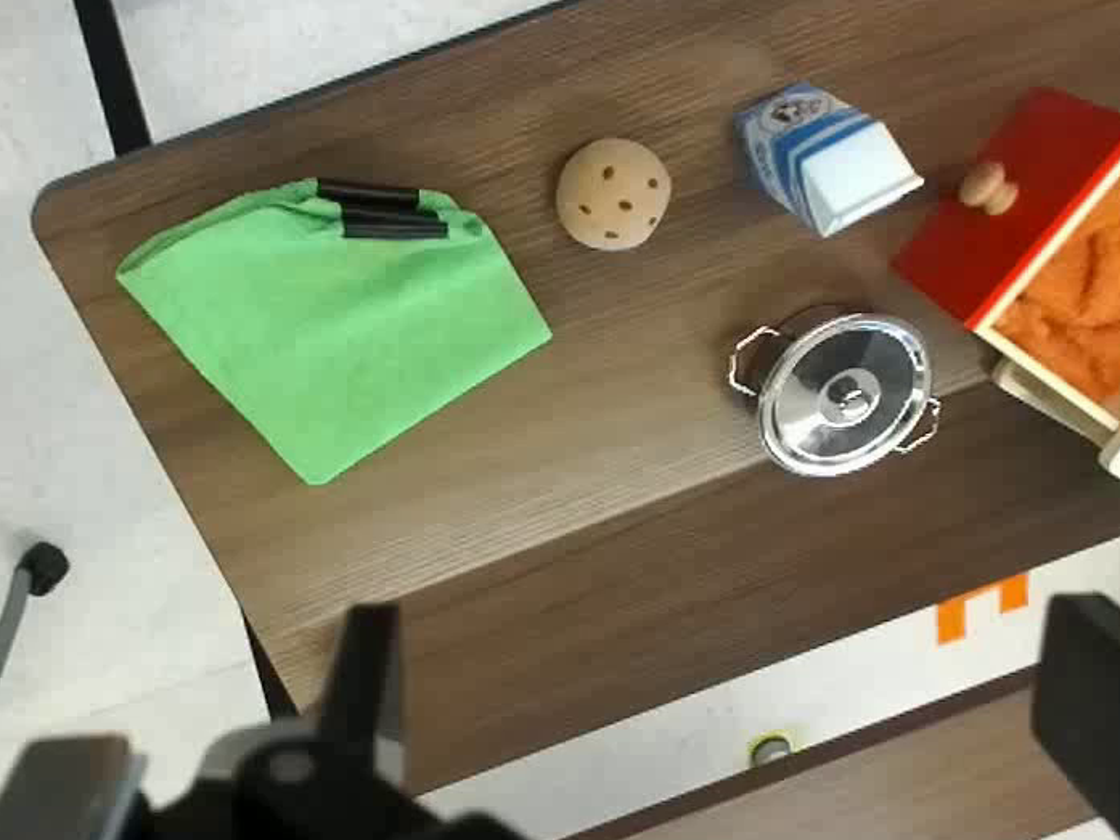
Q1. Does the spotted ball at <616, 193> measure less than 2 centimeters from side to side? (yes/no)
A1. no

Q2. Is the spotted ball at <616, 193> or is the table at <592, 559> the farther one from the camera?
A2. the table

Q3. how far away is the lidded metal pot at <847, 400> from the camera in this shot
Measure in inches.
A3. 24.7 inches

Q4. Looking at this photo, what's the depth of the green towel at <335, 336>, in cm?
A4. 57.8 centimeters

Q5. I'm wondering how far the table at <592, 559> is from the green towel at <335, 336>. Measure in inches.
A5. 8.2 inches

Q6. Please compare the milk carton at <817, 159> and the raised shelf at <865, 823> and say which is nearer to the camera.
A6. the milk carton

